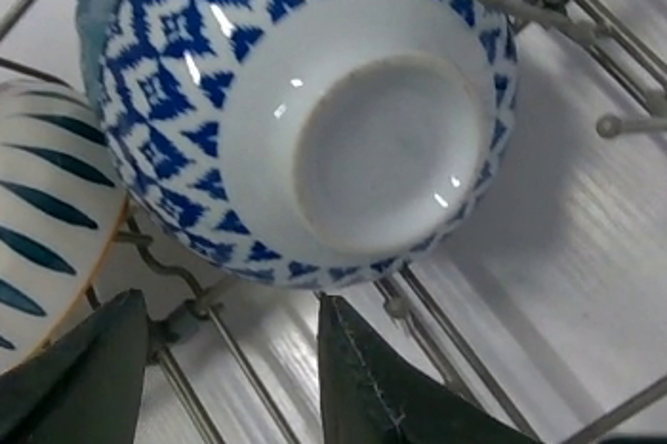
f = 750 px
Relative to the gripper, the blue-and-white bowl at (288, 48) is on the right.
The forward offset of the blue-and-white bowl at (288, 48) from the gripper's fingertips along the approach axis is 4.6 cm.
